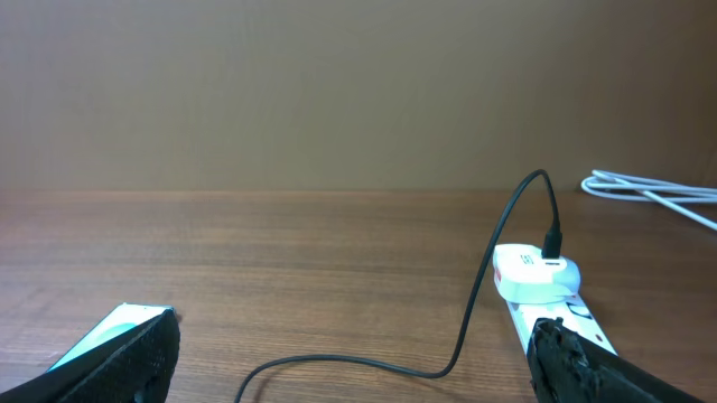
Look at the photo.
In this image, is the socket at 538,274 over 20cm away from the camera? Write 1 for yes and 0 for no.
1
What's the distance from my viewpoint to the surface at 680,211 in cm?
I'd estimate 52.2cm.
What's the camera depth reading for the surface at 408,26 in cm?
I'd estimate 52.9cm.
